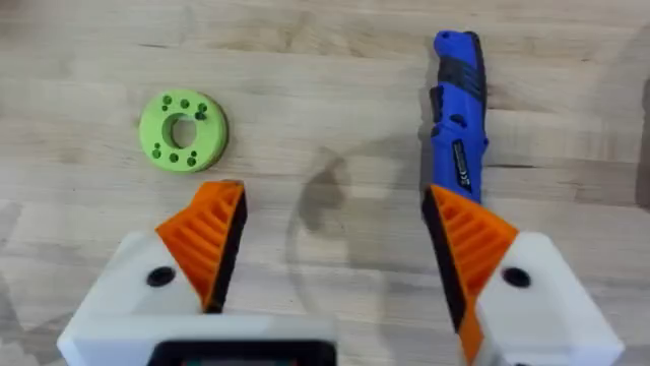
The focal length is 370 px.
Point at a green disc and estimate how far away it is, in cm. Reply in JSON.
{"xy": [179, 103], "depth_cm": 38.6}
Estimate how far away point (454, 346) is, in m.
0.40
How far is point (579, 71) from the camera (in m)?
0.38
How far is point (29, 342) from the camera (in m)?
0.42
